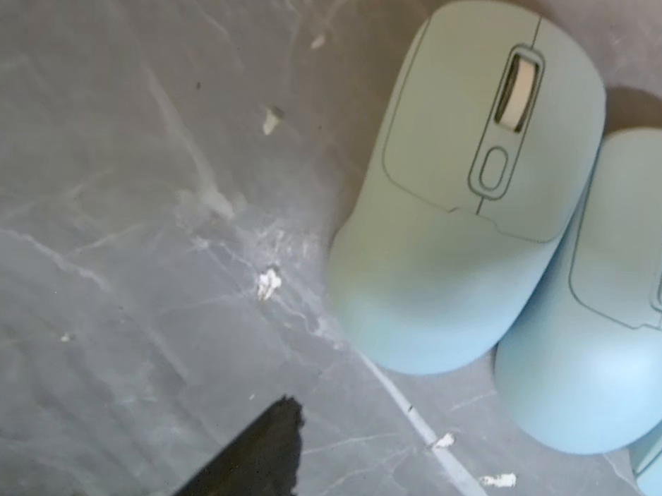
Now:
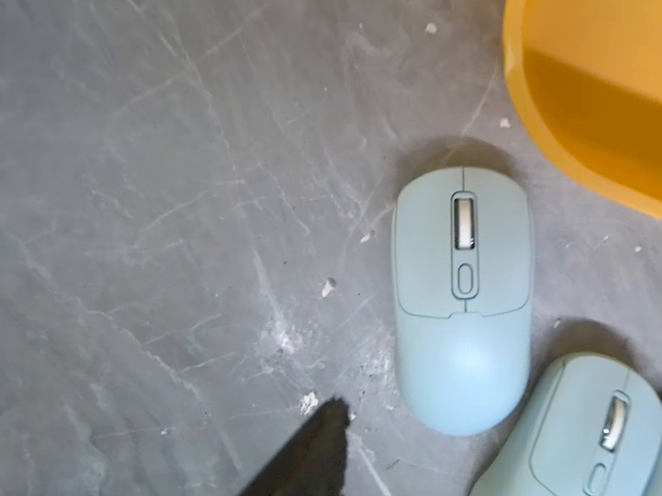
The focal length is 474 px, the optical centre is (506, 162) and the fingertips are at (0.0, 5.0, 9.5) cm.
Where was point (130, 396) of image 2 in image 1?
[1, 294]
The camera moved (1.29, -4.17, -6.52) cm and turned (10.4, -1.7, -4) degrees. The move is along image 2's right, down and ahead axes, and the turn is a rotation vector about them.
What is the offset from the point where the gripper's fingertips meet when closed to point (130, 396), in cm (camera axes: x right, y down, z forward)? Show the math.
Same point in image 1: (1, 294)
Lens distortion: small
With the camera's turn undone = (1, 294) rotated by (-10.4, 1.7, 4) degrees = (-11, 349)
Shift in x = -11 - 130 = -141 px
Pixels from centre = -11 - 506 = -517 px
Depth = (focal length * move right - pixels from centre * move ahead) / shift = (474 * 1.29 - (-517) * (-6.52)) / (-141) = (611.46 - 3370.84) / (-141) = -2759.38 / (-141) = 19.6 cm
Right of the camera ~ -15.6 cm
Down from the camera ~ 9.1 cm
From the fingertips = (right, down, depth) - fingertips = (-15.6, 9.1, 19.6) - (0.0, 5.0, 9.5) = (-15.6, 4.1, 10.1) cm
If I closed now, would that point be between the fingertips? no
